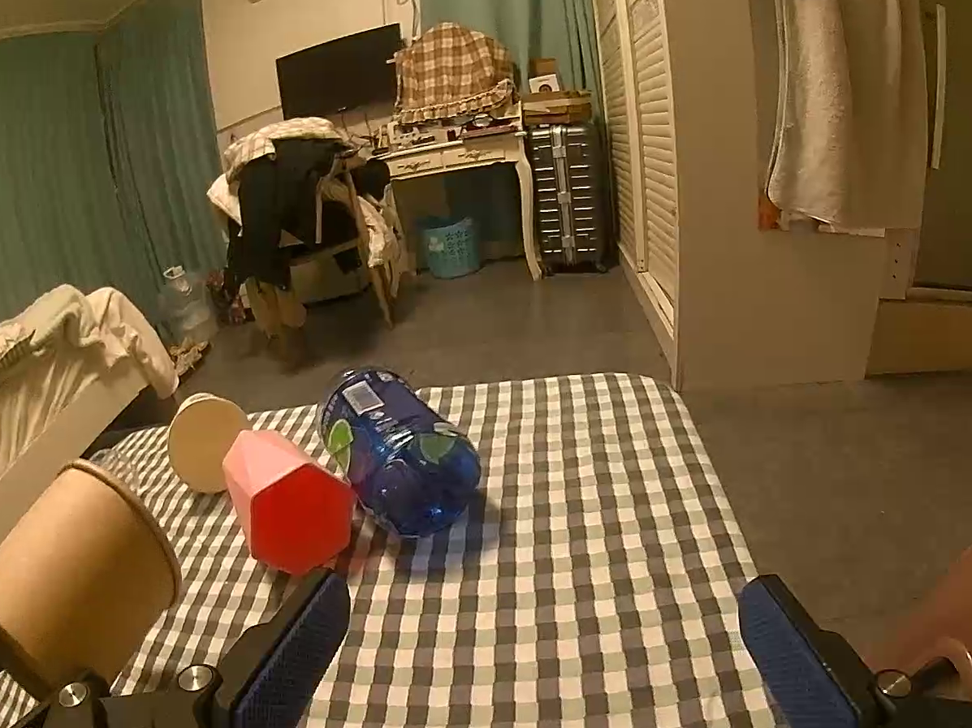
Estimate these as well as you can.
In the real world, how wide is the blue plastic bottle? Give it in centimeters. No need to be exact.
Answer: 6 cm
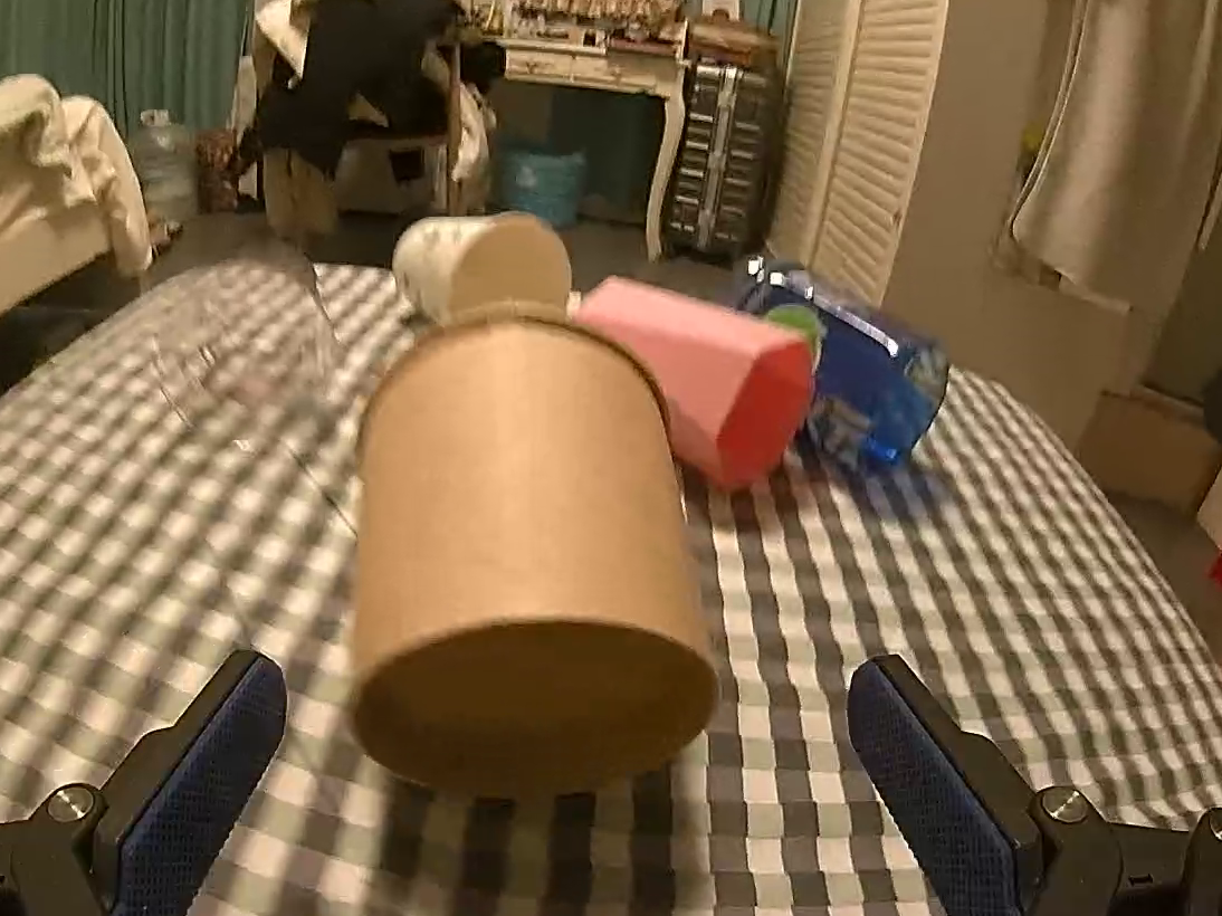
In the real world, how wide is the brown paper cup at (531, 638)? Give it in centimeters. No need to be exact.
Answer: 6 cm
